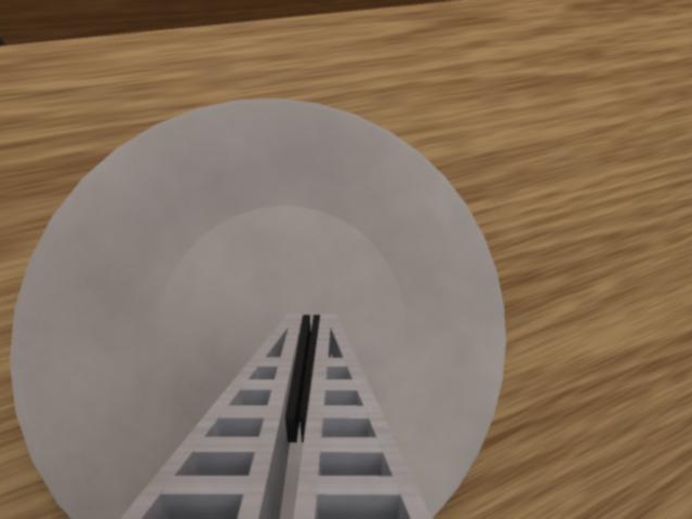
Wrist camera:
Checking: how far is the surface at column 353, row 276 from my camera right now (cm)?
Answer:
20.6 cm.
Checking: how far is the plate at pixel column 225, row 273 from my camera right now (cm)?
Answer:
19.0 cm.
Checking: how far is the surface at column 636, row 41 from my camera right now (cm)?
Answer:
28.6 cm.
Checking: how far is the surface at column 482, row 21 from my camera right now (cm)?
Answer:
25.2 cm.
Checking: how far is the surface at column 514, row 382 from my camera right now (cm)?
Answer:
22.8 cm.
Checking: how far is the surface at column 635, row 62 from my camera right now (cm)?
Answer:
28.4 cm.
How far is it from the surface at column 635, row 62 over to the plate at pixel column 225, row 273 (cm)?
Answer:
31.2 cm.
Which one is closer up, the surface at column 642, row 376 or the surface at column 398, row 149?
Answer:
The surface at column 398, row 149.
